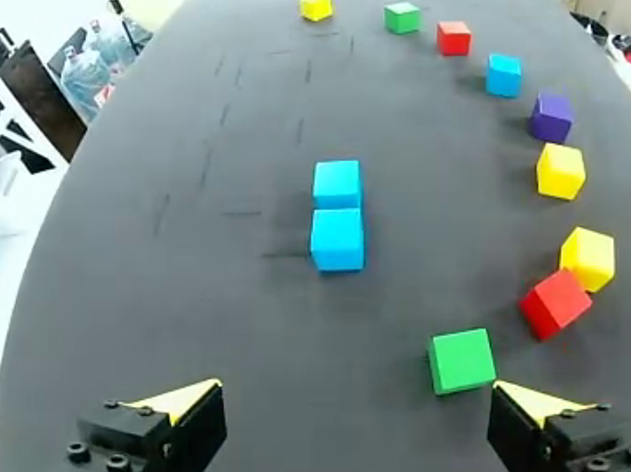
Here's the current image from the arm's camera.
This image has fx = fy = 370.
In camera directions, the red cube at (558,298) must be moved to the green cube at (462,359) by 6.3 cm left, 3.0 cm down and 0.9 cm back.
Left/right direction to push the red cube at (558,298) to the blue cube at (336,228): left.
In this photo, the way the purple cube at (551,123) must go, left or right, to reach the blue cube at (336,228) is left.
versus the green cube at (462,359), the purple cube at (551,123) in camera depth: farther
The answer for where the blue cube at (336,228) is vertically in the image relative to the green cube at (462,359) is up.
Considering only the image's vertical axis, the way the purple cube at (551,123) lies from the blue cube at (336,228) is up.
